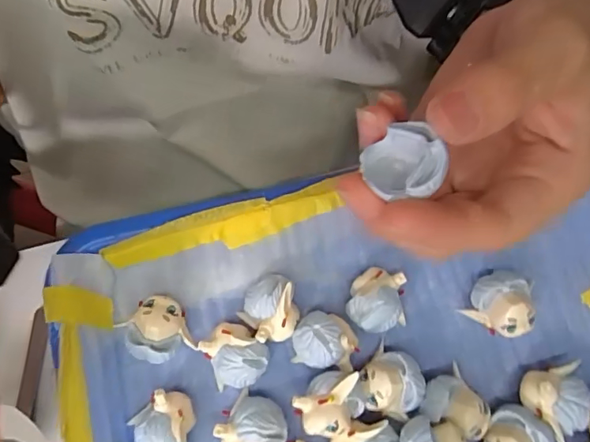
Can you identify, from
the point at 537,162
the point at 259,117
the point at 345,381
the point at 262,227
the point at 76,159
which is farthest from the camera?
the point at 76,159

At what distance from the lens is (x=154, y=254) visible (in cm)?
22.8

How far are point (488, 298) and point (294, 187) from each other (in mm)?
99

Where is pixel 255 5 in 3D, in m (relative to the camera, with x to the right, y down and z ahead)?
(-0.020, -0.106, 0.252)

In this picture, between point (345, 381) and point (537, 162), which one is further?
point (345, 381)

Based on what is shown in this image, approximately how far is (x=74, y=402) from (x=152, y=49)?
0.605 ft

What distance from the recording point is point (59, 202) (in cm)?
37.6

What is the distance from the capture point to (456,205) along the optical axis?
15.1cm

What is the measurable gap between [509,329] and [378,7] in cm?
17.2

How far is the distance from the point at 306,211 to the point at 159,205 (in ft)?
0.594

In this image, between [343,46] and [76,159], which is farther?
[76,159]

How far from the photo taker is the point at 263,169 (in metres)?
0.334

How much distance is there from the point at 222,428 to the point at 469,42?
7.31 inches

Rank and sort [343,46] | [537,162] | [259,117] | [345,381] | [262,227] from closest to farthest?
1. [537,162]
2. [345,381]
3. [262,227]
4. [343,46]
5. [259,117]

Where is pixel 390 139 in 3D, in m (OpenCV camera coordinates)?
(0.029, -0.025, 0.156)

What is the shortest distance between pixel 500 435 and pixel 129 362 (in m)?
0.162

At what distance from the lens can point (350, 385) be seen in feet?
0.673

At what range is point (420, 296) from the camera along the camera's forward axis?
245 millimetres

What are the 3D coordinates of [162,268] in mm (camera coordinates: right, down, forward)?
(-61, 22, 232)

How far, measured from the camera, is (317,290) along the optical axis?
243 mm

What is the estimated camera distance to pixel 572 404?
0.709ft

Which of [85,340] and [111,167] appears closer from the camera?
[85,340]

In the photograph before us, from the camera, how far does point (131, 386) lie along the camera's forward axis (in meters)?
0.226
